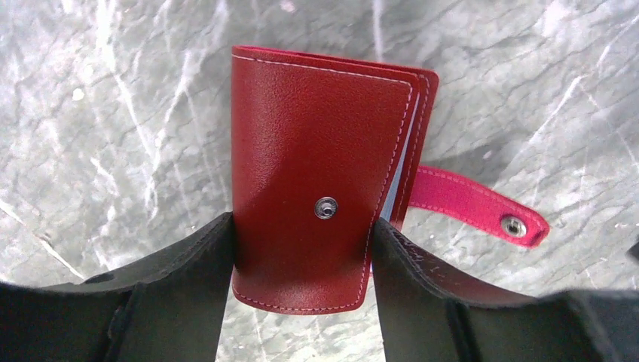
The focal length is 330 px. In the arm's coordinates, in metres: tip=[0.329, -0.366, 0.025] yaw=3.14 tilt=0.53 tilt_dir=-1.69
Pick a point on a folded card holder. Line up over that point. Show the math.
Folded card holder: at (317, 143)
Going straight down, the gripper lands at: (305, 221)
Gap right in the image ≈ 0.005 m
Gap up in the image ≈ 0.042 m
Image right, in the arm's axes = (cos(yaw), sin(yaw)) = (cos(3.14), sin(3.14)) = (-1.000, 0.002)
Image up, in the arm's axes = (-sin(yaw), cos(yaw)) = (-0.002, -1.000)
Move = gap right × image right + gap up × image up = 0.005 × (-1.000, 0.002) + 0.042 × (-0.002, -1.000) = (-0.005, -0.042) m
Target = tip + move = (0.329, -0.366) + (-0.005, -0.042) = (0.324, -0.408) m
Distance to move = √((-0.005)² + (-0.042)²) = 0.042 m
Already lined up (within 0.02 m)? 0.042 ≥ 0.02, so no
